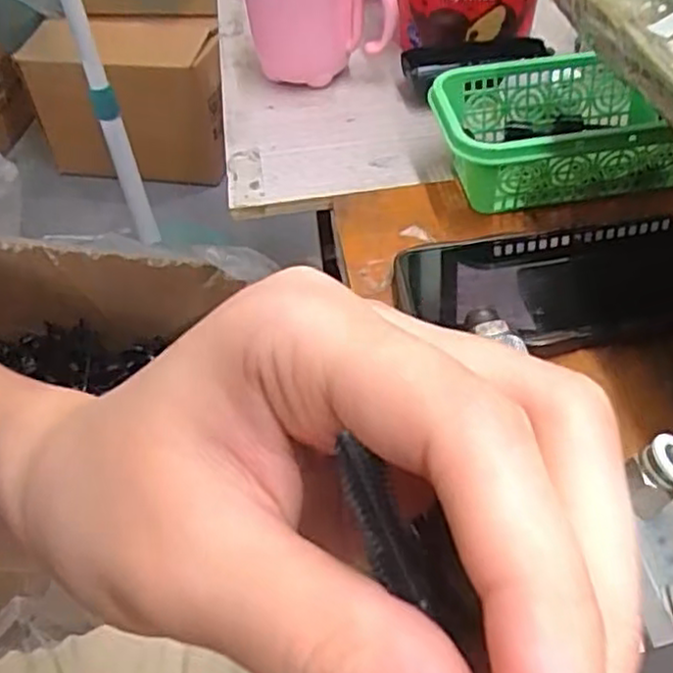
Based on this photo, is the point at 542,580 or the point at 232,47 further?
the point at 232,47

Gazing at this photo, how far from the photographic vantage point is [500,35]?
19.99 inches

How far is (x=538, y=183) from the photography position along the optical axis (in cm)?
39.9

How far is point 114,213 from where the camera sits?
170.0cm

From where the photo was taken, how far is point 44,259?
0.85 m

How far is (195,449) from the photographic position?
117mm

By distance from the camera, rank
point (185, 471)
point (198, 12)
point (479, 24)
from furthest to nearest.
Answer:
1. point (198, 12)
2. point (479, 24)
3. point (185, 471)

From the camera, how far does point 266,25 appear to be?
0.49 metres

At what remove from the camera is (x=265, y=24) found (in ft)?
1.62

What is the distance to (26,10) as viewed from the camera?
1860mm

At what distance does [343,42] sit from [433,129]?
0.10m

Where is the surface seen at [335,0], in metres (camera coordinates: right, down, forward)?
(-0.001, -0.234, 0.472)

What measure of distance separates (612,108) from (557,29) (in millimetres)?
131

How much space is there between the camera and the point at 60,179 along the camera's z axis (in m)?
1.70

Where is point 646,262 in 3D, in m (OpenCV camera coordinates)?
(0.196, -0.048, 0.436)

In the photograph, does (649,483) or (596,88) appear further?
(596,88)

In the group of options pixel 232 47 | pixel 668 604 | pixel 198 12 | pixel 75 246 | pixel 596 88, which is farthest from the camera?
pixel 198 12

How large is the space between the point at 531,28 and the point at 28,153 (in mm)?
1484

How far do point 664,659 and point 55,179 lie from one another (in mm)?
1773

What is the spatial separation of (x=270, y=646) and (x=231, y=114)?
1.546ft

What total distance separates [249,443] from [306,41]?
447 mm

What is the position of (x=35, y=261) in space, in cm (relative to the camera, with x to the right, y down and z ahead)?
(-35.3, -9.2, 85.2)

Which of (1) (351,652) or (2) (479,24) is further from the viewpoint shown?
(2) (479,24)
